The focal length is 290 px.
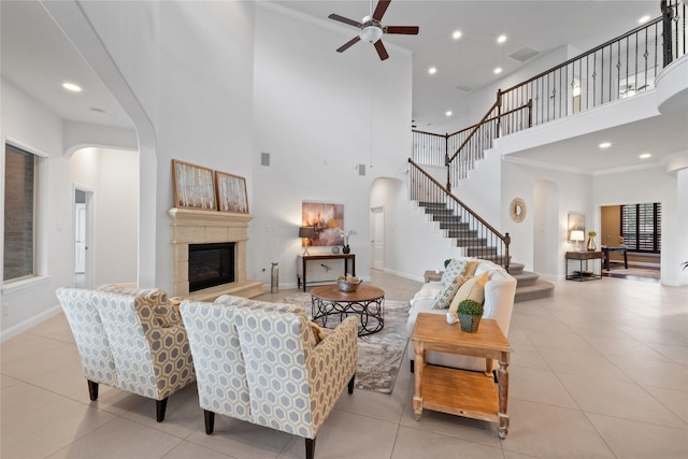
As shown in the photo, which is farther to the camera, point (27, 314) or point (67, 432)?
point (27, 314)

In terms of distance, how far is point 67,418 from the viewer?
2.16 metres

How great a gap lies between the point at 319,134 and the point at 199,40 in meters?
3.00

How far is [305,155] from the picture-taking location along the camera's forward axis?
22.6 feet

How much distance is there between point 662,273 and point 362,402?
9120mm

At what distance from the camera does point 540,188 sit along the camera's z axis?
27.2ft

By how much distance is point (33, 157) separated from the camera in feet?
14.0

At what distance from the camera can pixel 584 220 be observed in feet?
27.0

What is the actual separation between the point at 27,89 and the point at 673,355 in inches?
330

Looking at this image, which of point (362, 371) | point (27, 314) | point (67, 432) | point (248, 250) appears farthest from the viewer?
point (248, 250)

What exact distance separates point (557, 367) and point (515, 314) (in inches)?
74.8

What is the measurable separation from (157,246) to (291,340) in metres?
3.40

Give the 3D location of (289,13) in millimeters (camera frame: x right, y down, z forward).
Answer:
(-1251, -4980, 6746)

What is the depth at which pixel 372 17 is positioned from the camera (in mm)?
3947

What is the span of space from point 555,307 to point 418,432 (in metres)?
4.42

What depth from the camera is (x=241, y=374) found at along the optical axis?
1818mm

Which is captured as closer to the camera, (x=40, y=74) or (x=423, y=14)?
(x=40, y=74)

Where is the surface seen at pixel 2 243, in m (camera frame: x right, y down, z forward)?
(-3.99, 0.16, 3.43)

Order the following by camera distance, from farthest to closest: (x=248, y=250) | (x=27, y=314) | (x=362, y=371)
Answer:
(x=248, y=250), (x=27, y=314), (x=362, y=371)

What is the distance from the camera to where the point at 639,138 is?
17.5 feet

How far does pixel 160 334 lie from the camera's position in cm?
208

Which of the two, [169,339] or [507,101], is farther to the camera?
[507,101]

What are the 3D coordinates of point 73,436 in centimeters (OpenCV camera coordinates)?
(-182, 140, 197)
